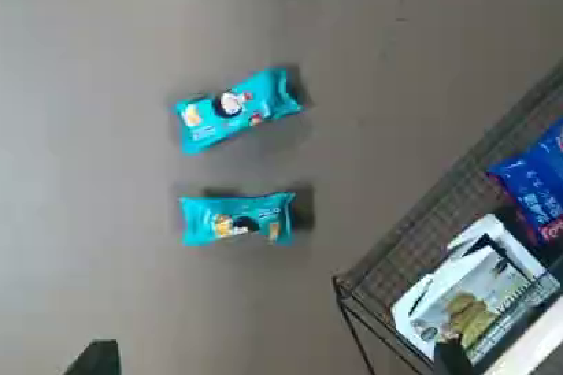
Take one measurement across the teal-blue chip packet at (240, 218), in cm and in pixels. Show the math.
Physical size ~ 11.4 cm
Endpoints: (184, 219), (291, 218)
Size in the image = sqrt((291 - 184)**2 + (219 - 218)**2) = 107 px
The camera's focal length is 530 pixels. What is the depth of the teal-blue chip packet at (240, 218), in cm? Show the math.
Depth = focal length * physical size / size in the image = 530 * 11.4 / 107 = 56.5 cm
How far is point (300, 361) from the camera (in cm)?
61.9
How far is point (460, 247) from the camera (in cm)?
57.4
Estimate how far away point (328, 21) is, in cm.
56.9
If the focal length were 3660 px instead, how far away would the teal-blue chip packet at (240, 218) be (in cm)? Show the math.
Depth = focal length * physical size / size in the image = 3660 * 11.4 / 107 = 389.9 cm
